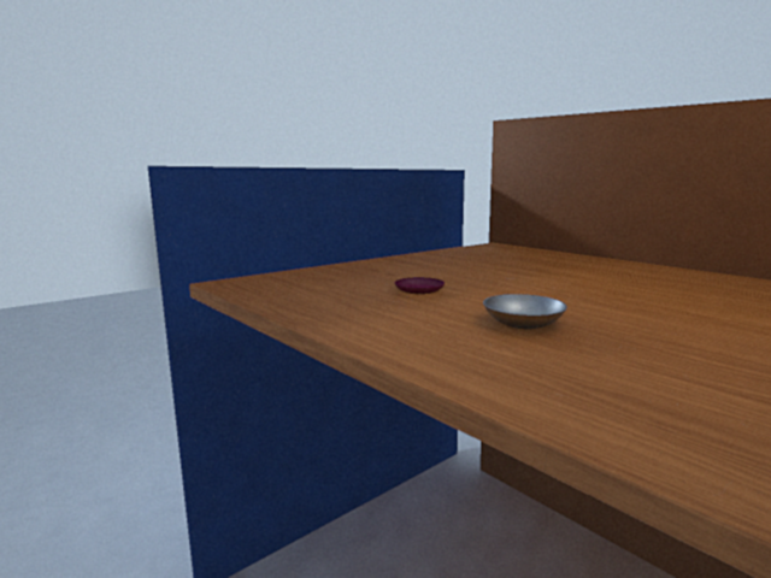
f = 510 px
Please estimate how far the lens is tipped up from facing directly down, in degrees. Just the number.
77
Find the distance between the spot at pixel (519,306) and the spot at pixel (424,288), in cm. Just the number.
20.6
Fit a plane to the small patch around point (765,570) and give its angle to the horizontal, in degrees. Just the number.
90
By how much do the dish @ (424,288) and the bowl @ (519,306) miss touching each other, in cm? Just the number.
16.9
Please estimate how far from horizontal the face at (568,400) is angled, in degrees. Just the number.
0
